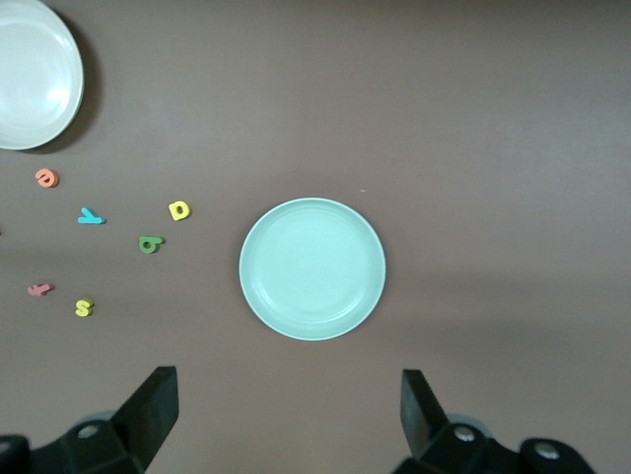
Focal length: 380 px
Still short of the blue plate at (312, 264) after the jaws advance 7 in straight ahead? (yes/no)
yes
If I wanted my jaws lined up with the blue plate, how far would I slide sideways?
right 0.2 in
